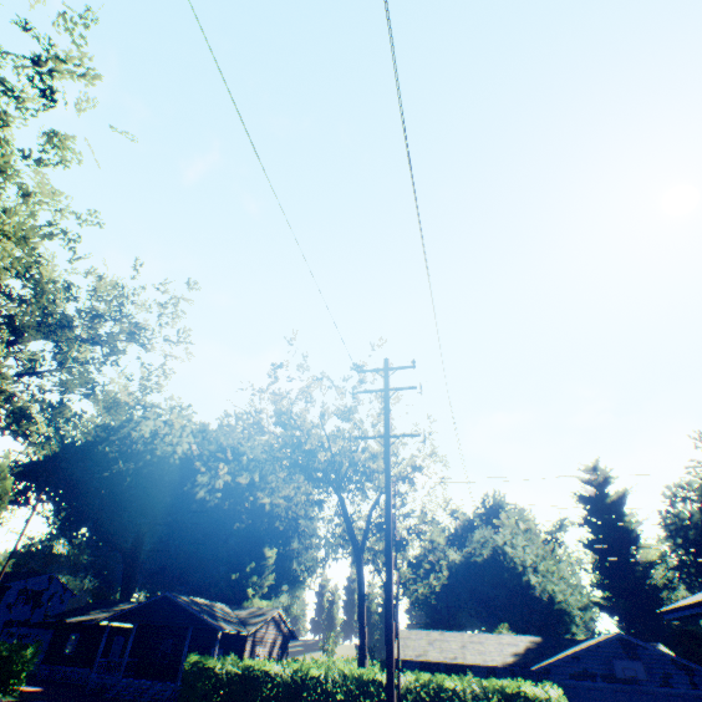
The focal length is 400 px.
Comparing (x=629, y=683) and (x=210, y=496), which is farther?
(x=210, y=496)

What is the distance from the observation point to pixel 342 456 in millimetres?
40250

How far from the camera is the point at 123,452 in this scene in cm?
5525

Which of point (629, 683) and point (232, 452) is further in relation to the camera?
point (232, 452)

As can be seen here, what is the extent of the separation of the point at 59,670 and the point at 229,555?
24.1m

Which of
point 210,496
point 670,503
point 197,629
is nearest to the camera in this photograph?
point 197,629

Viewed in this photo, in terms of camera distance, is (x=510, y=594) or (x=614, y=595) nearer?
(x=614, y=595)

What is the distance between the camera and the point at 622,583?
39882mm

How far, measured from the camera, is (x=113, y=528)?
165ft

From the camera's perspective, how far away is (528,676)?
29.9m

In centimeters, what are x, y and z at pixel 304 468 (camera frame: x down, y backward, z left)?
(1202, -3969, 481)

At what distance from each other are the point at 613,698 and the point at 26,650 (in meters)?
38.0

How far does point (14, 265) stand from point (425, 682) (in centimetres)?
2520

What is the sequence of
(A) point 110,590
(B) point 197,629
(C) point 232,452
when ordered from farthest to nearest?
1. (A) point 110,590
2. (C) point 232,452
3. (B) point 197,629

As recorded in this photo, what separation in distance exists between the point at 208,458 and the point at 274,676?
42460mm

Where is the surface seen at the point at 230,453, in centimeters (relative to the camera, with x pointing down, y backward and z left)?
(1618, -6079, 1878)

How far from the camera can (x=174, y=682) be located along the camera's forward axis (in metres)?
29.1

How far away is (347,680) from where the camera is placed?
2034 cm

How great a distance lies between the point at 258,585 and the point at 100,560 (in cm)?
2992

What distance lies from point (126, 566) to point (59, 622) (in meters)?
23.4

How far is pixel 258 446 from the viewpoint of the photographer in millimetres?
65768

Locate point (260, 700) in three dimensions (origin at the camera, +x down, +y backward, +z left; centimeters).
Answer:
(1862, -2052, 484)

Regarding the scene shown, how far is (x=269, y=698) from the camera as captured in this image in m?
20.6
